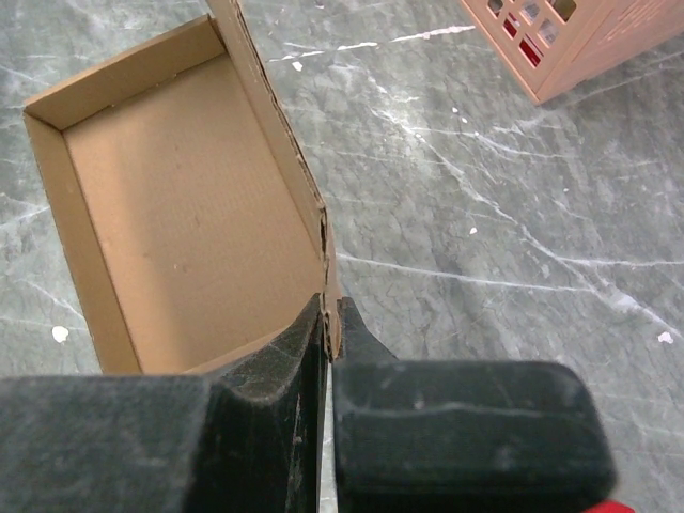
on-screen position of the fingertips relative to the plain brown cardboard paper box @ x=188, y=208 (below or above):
below
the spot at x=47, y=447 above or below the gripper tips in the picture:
below
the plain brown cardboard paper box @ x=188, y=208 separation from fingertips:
0.16 meters
